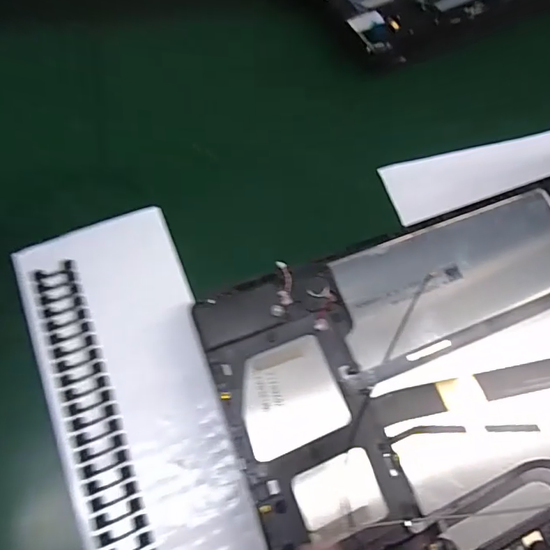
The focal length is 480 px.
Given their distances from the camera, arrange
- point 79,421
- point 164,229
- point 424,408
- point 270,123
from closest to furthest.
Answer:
1. point 424,408
2. point 79,421
3. point 164,229
4. point 270,123

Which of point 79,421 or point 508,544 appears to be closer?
point 508,544

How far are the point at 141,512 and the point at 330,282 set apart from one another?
0.13m

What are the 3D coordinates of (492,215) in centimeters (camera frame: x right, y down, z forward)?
(11.6, -3.1, 24.6)

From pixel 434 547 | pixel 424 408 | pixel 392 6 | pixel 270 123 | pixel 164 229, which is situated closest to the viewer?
pixel 434 547

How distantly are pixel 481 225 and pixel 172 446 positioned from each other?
0.19m

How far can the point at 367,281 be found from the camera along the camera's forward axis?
0.23 meters

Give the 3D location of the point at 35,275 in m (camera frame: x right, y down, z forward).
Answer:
(-0.119, 0.000, 0.257)

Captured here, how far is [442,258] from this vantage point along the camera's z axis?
0.24 m

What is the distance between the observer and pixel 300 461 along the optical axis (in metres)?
0.20

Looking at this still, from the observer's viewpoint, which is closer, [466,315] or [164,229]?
[466,315]

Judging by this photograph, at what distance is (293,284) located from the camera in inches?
8.95

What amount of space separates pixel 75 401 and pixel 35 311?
0.05 metres

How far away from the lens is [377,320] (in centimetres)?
22.3

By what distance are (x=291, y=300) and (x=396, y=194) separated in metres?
0.10

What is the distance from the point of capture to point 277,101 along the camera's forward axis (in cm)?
51.4

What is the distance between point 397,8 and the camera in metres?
0.31

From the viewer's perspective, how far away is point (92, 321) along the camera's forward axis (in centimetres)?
24.8

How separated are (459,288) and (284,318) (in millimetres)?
87

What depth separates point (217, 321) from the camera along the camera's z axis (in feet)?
0.73

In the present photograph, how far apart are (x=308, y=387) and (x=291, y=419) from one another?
0.01 metres

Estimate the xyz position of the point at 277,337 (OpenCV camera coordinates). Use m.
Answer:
(0.002, 0.028, 0.221)

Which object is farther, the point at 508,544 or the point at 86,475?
the point at 86,475
